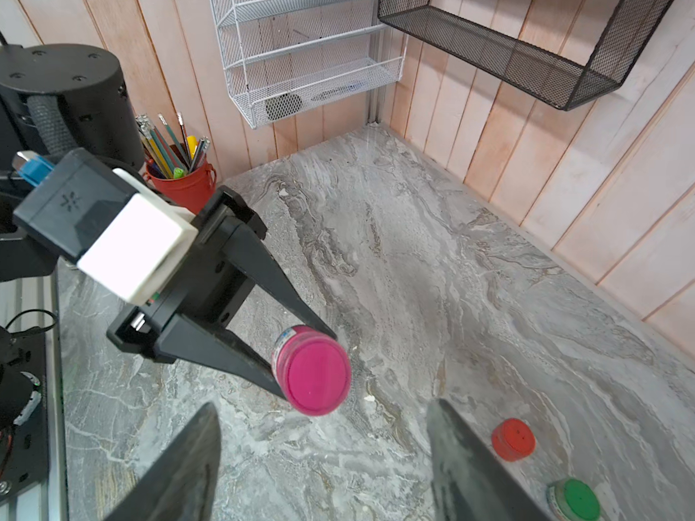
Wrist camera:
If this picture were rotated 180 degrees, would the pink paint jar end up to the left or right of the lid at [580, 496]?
right
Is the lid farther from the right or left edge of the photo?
left
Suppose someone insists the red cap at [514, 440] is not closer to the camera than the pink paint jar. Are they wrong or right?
right
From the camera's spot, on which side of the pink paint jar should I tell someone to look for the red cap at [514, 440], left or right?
right
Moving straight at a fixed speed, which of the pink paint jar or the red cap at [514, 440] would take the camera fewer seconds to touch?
the pink paint jar
